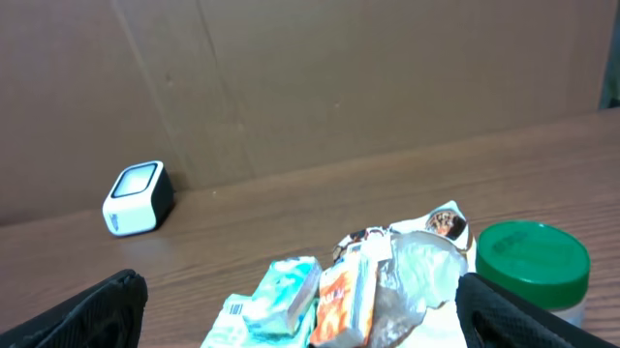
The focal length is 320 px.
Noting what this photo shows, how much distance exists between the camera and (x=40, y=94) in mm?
608

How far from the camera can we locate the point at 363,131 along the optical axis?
59.6 centimetres

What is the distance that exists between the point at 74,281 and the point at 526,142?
0.74 m

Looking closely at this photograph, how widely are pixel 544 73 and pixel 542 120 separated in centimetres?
8.4

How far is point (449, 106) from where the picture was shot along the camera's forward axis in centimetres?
56.5

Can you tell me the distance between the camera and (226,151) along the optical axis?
24.94 inches

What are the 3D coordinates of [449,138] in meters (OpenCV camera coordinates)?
(0.270, -0.064, 0.591)

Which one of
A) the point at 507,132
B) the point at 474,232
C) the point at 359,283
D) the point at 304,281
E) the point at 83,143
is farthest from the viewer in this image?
the point at 83,143

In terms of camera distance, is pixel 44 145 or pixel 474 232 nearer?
pixel 474 232

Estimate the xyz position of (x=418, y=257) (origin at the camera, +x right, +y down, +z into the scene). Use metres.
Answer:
(0.101, 0.077, 0.285)

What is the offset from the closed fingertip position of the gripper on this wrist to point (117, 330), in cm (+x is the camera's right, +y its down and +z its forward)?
(-4.8, 0.5, -1.6)

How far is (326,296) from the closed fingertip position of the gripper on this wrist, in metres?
0.19

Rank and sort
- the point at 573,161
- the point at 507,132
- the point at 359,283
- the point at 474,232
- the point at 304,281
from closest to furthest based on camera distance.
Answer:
the point at 359,283
the point at 304,281
the point at 474,232
the point at 573,161
the point at 507,132

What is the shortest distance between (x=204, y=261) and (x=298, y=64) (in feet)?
1.17

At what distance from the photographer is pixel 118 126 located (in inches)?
24.69

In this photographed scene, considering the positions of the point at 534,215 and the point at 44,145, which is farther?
the point at 44,145

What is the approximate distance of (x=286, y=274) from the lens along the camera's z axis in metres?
0.29

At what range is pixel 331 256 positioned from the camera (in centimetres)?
38.3

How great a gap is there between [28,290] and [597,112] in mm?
982

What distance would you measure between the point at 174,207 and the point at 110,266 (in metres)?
0.16

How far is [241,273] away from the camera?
0.39m

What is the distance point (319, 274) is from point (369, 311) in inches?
2.58

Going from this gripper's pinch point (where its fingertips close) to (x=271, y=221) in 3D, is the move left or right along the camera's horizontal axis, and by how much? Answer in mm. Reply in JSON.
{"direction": "left", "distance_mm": 54}

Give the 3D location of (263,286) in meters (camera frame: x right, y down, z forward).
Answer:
(-0.040, 0.105, 0.290)

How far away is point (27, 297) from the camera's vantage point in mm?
455

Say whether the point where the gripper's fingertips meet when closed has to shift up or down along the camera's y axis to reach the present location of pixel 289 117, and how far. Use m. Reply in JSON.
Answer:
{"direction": "up", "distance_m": 0.139}

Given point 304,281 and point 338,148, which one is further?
point 338,148
